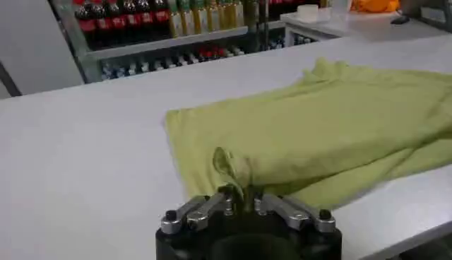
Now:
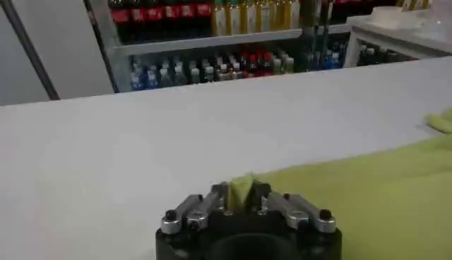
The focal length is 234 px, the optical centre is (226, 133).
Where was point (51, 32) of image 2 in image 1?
[17, 44]
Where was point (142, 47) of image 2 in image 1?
[110, 51]
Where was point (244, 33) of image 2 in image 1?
[199, 33]
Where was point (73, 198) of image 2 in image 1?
[86, 133]
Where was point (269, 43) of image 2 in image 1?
[222, 41]
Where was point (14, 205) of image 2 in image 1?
[51, 140]
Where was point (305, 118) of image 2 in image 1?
[228, 82]
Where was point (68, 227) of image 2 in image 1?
[87, 143]
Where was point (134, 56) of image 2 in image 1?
[103, 61]
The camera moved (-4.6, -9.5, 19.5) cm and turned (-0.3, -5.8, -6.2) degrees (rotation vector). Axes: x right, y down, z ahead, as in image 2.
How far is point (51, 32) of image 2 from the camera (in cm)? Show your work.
In image 1: (17, 44)
Lens distortion: small
With the camera's turn undone = (17, 44) rotated by (0.3, 5.8, 6.2) degrees = (65, 30)
Shift in x = 65 − 51 = 14 px
Pixels from centre = 65 − 226 = -161 px
Depth = (focal length × move right − pixels from centre × move ahead) / shift = (234 × (-4.6) − (-161) × 19.5) / 14 = (-1076.4 − (-3139.5)) / 14 = 2063.1 / 14 = 147.4 cm
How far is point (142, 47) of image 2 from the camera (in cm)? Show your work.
In image 1: (110, 51)
Lens distortion: small
With the camera's turn undone = (110, 51) rotated by (0.3, 5.8, 6.2) degrees = (147, 43)
Shift in x = 147 − 142 = 5 px, too small to triangulate
Depth by eye ≈ 105.2 cm
